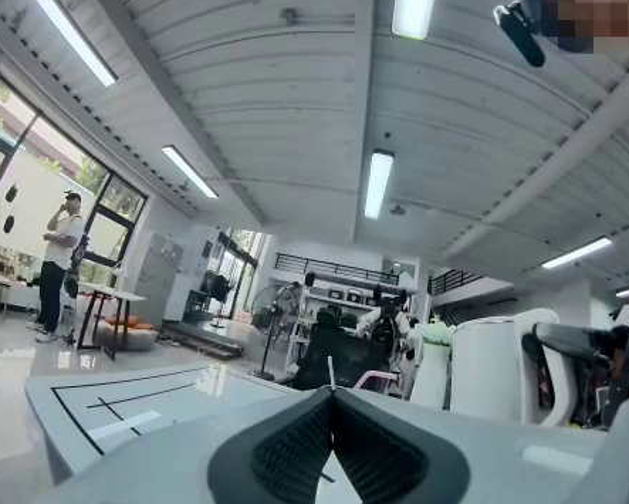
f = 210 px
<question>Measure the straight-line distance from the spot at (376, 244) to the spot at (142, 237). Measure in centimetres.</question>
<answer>446.5 cm</answer>
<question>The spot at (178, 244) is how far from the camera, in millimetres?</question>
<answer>4074 mm</answer>
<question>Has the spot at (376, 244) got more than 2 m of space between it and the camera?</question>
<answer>Yes</answer>
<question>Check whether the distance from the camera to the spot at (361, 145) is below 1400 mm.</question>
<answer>No</answer>
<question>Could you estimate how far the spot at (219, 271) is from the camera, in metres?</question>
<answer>4.588 m</answer>
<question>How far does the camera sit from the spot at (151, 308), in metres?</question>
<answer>3.499 m</answer>
